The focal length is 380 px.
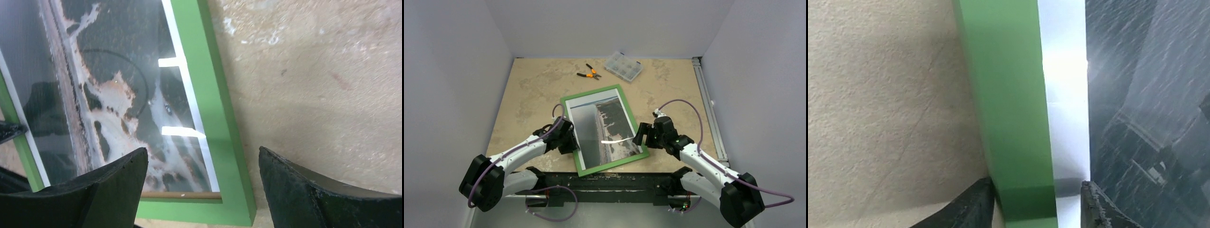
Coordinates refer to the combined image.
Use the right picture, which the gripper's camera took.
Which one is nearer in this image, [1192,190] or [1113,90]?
[1113,90]

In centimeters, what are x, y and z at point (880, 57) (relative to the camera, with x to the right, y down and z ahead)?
(-3.7, -1.6, 11.6)

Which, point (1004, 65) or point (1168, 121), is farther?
point (1168, 121)

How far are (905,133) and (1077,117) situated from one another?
59mm

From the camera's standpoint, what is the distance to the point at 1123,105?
5.53 inches

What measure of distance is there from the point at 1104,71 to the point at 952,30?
0.053 m

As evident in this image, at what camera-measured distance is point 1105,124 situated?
0.142m

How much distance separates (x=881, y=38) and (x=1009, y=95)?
0.131ft

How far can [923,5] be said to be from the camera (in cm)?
11.2

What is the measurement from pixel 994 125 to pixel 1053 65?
0.028 meters

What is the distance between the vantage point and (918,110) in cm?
12.7

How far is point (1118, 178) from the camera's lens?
15.7cm

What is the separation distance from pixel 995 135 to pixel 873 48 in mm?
44

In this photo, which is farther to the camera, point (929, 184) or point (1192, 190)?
point (1192, 190)

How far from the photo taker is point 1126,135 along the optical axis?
0.147 metres

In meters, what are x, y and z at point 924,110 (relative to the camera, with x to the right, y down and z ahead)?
(-0.027, -0.001, 0.128)

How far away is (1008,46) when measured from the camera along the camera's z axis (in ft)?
0.365

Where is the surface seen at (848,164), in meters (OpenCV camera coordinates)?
(-0.052, 0.017, 0.131)

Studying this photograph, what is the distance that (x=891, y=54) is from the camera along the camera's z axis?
0.117 meters

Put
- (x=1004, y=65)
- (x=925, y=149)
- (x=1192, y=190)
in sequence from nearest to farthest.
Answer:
(x=1004, y=65) < (x=925, y=149) < (x=1192, y=190)

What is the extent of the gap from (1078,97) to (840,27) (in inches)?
3.00

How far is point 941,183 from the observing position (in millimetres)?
144

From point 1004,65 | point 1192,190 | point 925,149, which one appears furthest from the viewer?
point 1192,190
